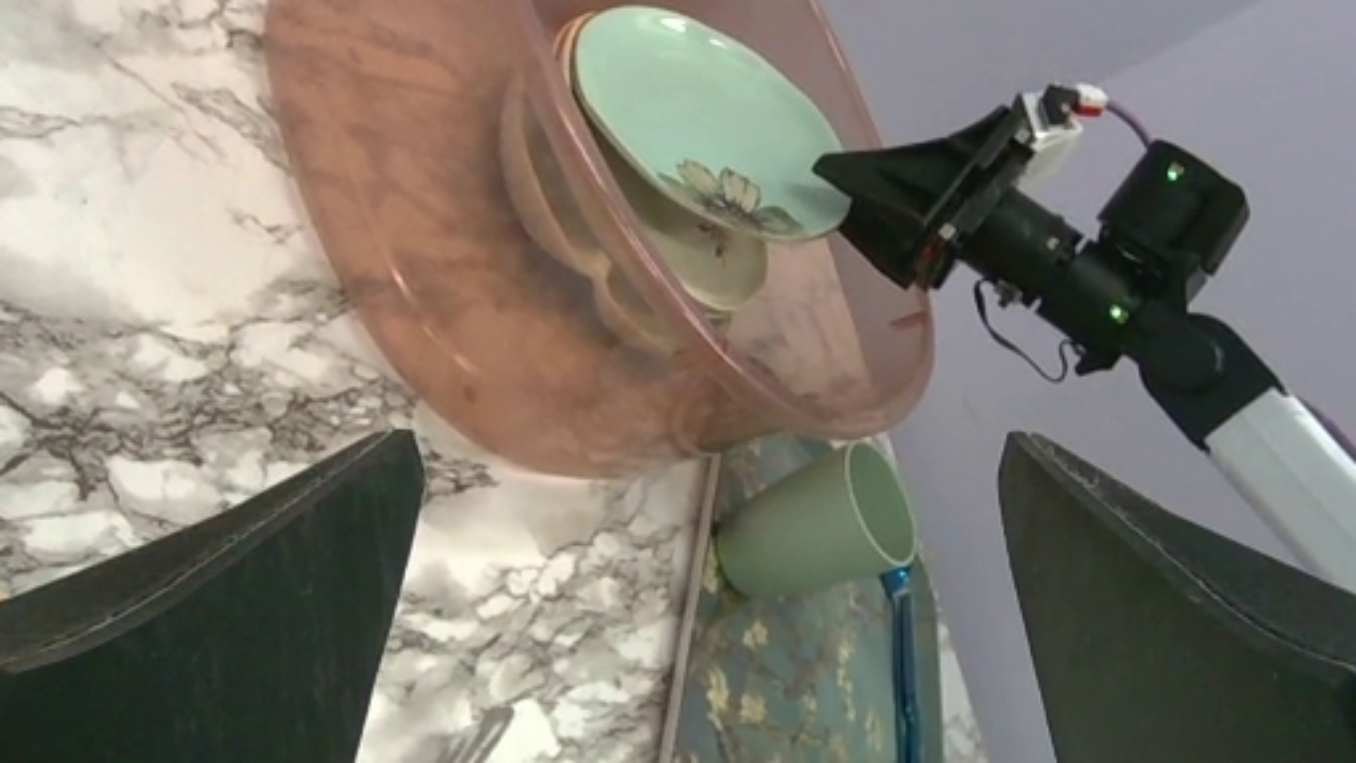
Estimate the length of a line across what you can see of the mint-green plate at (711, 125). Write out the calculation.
Real size ≈ 19.6 cm
Edge pixels: (585, 22), (837, 224)
Apparent size = √((837 − 585)² + (224 − 22)²) = 323 px
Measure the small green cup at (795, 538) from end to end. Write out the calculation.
Real size ≈ 12.0 cm
Edge pixels: (721, 568), (903, 495)
Apparent size = √((903 − 721)² + (568 − 495)²) = 196 px
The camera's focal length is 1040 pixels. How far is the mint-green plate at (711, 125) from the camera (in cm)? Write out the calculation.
Depth = focal length × real size ÷ apparent size = 1040 × 19.6 ÷ 323 = 63.1 cm
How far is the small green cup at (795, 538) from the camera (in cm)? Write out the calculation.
Depth = focal length × real size ÷ apparent size = 1040 × 12.0 ÷ 196 = 63.7 cm
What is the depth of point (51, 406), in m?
0.33
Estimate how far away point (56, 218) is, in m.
0.36
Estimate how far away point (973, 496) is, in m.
0.98
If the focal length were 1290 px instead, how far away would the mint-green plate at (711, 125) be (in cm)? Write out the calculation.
Depth = focal length × real size ÷ apparent size = 1290 × 19.6 ÷ 323 = 78.3 cm
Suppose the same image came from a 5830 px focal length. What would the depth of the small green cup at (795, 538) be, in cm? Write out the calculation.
Depth = focal length × real size ÷ apparent size = 5830 × 12.0 ÷ 196 = 356.9 cm
